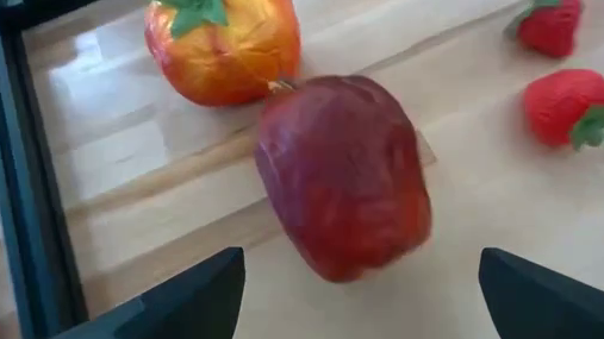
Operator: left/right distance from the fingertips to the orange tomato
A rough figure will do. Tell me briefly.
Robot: 61 millimeters left, roughly.
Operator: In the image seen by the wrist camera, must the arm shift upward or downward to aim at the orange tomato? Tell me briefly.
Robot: Shift up, then it points at the orange tomato.
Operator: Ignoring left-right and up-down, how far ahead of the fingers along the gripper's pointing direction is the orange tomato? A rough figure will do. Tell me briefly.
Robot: About 100 millimeters along the axis.
